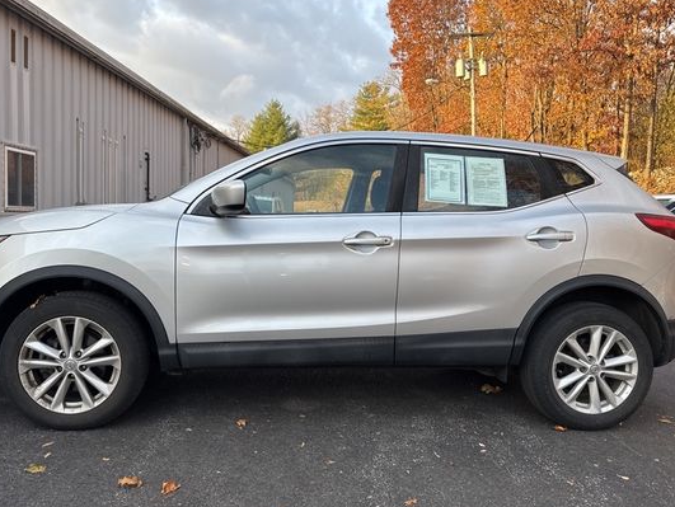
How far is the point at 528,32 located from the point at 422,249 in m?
20.1

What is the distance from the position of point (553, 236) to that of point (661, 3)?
16.7 m

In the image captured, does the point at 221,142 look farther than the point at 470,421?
Yes

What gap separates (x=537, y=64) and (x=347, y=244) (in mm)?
18089

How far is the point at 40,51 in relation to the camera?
35.8 ft

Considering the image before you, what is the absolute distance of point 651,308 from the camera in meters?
3.50

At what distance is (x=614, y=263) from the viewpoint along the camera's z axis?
340 cm

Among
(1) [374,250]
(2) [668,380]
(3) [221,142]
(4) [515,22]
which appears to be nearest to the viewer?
(1) [374,250]

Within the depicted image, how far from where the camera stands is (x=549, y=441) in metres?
3.30

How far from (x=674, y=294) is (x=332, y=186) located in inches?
87.0

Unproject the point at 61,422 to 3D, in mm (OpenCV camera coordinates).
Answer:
(-1599, 980, 3135)

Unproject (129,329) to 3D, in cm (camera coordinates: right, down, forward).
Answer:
(-120, 44, 312)

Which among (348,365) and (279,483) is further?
(348,365)

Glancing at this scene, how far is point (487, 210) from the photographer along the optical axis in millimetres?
3392

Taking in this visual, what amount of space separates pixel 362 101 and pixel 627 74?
38.5m

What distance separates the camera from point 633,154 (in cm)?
2504

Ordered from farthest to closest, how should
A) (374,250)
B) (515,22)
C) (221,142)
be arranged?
(221,142)
(515,22)
(374,250)

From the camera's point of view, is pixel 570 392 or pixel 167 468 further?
pixel 570 392

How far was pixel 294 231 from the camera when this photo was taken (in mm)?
3181

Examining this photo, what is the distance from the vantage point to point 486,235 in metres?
3.29

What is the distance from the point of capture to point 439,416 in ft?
12.0

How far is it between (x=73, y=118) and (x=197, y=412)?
35.7 feet

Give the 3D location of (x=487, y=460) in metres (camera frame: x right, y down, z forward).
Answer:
(0.81, 1.12, 3.04)
